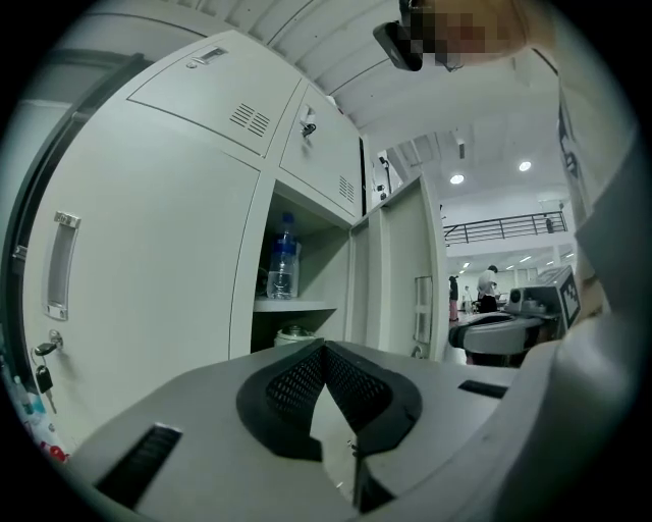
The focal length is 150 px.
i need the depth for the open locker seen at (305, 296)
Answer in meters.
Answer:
about 0.520 m
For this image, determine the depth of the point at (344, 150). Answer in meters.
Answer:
about 0.425 m
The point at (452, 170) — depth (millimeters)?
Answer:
about 3702 mm
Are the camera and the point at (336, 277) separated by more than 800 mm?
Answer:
no
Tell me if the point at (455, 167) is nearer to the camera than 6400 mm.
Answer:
yes
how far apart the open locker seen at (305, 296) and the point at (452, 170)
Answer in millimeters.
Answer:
about 6075 mm
